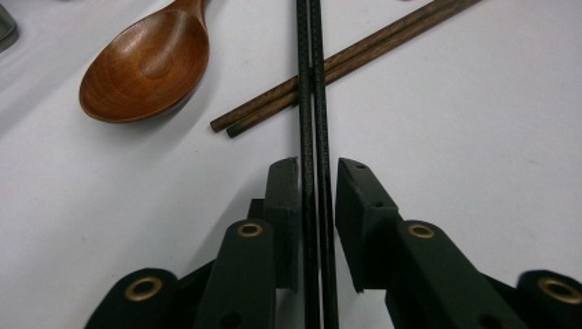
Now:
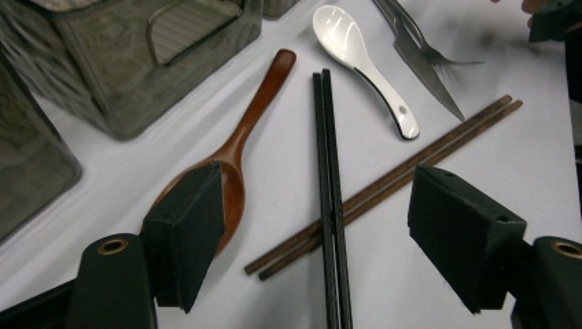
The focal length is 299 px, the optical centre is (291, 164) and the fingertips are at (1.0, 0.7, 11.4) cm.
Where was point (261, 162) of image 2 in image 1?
[231, 19]
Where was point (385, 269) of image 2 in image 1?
[372, 127]
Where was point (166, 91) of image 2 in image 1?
out of view
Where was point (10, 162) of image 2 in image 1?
out of view
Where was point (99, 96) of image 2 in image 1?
out of view
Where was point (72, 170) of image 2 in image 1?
[6, 29]
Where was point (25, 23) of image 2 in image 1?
out of view
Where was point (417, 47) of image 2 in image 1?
out of view
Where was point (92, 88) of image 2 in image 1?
out of view
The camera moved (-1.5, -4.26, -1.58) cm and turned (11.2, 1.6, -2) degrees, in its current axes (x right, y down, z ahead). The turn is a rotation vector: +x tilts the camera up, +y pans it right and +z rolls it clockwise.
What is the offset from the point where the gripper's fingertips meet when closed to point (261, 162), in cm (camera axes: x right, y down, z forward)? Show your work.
Match in image 1: (231, 19)
Lens distortion: small
With the camera's turn undone = (231, 19) rotated by (-11.2, -1.6, 2) degrees = (231, 83)
Parallax in y = 83 − 162 = -79 px
Pixels from centre = 83 − 164 = -81 px
Depth = (focal length × move down − pixels from centre × move ahead) ÷ parallax = (299 × (-4.26) − (-81) × (-1.58)) ÷ (-79) = (-1273.74 − 127.98) ÷ (-79) = -1401.72 ÷ (-79) = 17.7 cm
Right of the camera = (x − centre x) × depth ÷ focal length = (261 − 291) × 17.7 ÷ 299 = -1.8 cm
Down from the camera = (y − centre y) × depth ÷ focal length = (162 − 164) × 17.7 ÷ 299 = -0.1 cm
From the fingertips = (right, down, depth) − fingertips = (-1.8, -0.1, 17.7) − (1.0, 0.7, 11.4) = (-2.8, -0.8, 6.3) cm
Between the fingers? no
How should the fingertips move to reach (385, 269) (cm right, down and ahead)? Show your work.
Match in image 1: (372, 127)
Lens distortion: small
With the camera's turn undone = (372, 127) rotated by (-11.2, -1.6, 2) degrees = (363, 188)
Parallax in y = 188 − 269 = -81 px
Pixels from centre = 188 − 164 = 24 px
Depth = (focal length × move down − pixels from centre × move ahead) ÷ parallax = (299 × (-4.26) − 24 × (-1.58)) ÷ (-81) = (-1273.74 − (-37.92)) ÷ (-81) = -1235.82 ÷ (-81) = 15.3 cm
Right of the camera = (x − centre x) × depth ÷ focal length = (385 − 291) × 15.3 ÷ 299 = 4.8 cm
Down from the camera = (y − centre y) × depth ÷ focal length = (269 − 164) × 15.3 ÷ 299 = 5.4 cm
From the fingertips = (right, down, depth) − fingertips = (4.8, 5.4, 15.3) − (1.0, 0.7, 11.4) = (3.8, 4.7, 3.9) cm
Between the fingers? no
